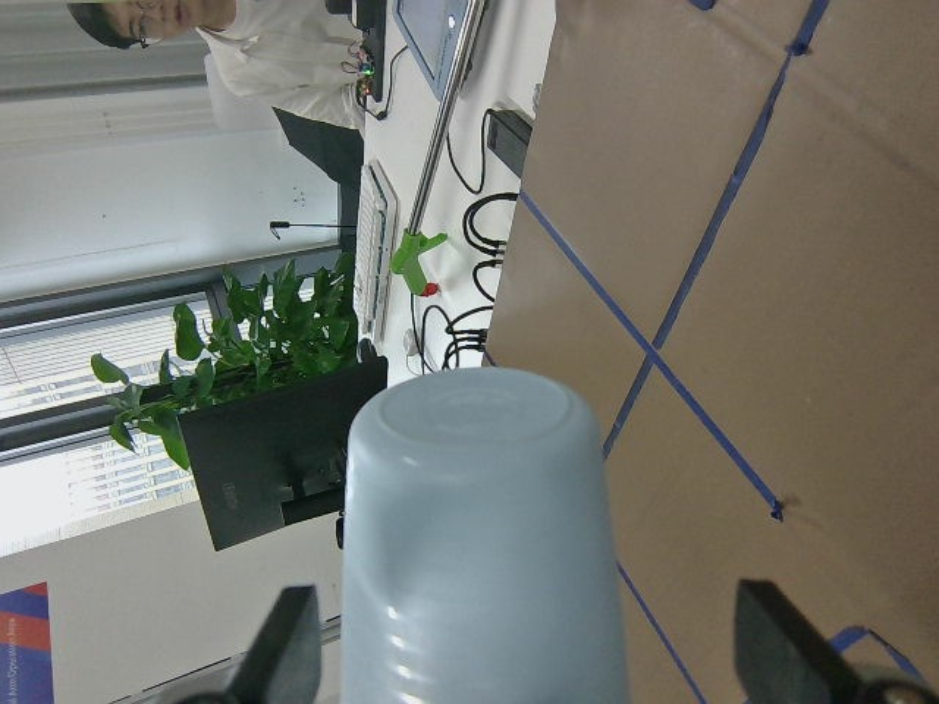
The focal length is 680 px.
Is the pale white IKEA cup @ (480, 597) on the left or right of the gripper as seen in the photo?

left

